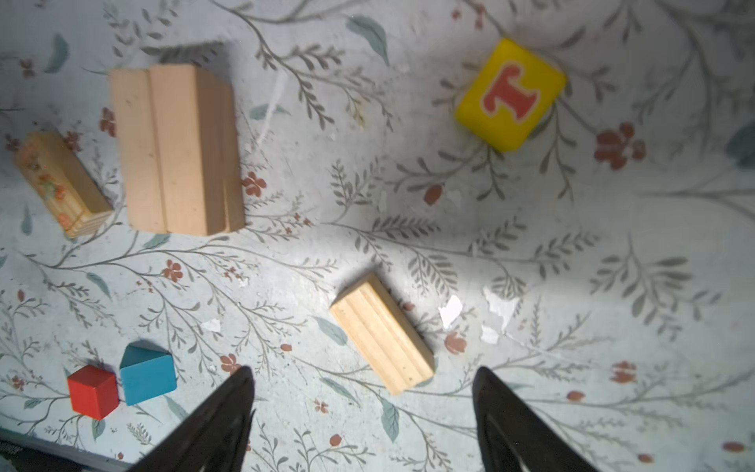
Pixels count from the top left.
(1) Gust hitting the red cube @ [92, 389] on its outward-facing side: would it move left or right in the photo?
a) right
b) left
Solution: a
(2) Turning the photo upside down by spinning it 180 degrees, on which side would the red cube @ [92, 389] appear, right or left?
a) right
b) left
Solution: a
